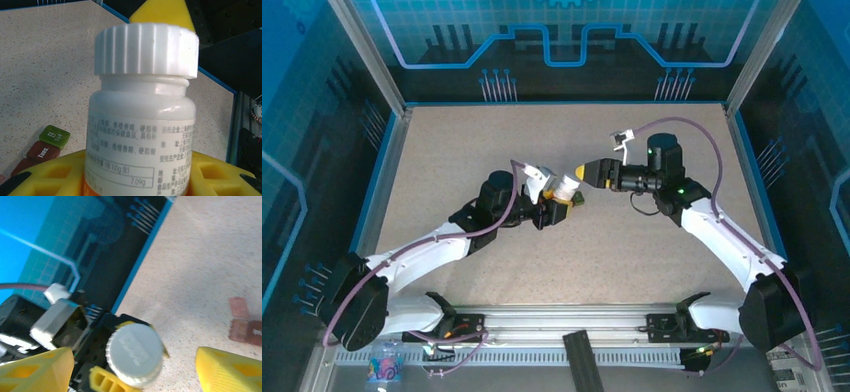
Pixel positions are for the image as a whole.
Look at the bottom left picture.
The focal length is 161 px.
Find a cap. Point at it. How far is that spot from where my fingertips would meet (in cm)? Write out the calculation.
Where the fingertips would meet: pixel (134, 355), depth: about 9.3 cm
Cap: pixel (134, 358), depth: about 11.4 cm
Forward = object depth - fingertip depth = 11.4 - 9.3 = 2.1 cm
Right of the fingertips: about 0.1 cm
Down from the fingertips: about 1.0 cm
Distance = sqrt(forward^2 + right^2 + down^2) = sqrt(2.1^2 + 0.1^2 + 1.0^2) = 2.3 cm
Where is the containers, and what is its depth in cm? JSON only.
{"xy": [245, 326], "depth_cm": 26.8}
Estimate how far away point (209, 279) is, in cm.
38.8
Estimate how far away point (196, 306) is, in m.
0.392
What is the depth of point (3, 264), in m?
0.576
